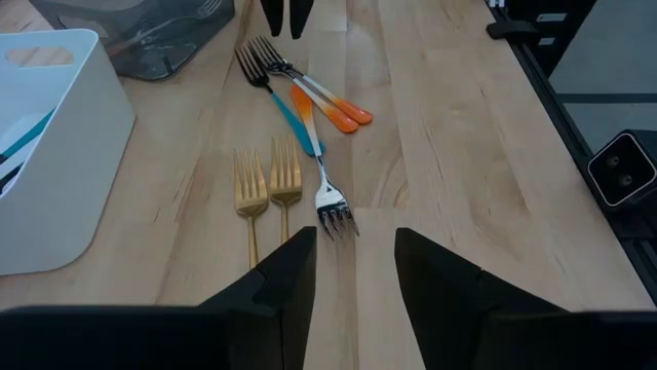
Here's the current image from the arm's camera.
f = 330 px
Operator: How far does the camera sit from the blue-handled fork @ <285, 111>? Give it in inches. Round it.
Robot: 13 in
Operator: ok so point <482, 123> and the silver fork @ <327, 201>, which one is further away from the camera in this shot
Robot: point <482, 123>
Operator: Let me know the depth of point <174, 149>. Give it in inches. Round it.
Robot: 12 in
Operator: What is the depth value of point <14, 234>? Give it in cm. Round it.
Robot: 20 cm
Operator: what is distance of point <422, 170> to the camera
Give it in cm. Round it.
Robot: 29 cm
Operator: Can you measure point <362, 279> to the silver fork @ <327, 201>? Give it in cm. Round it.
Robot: 7 cm
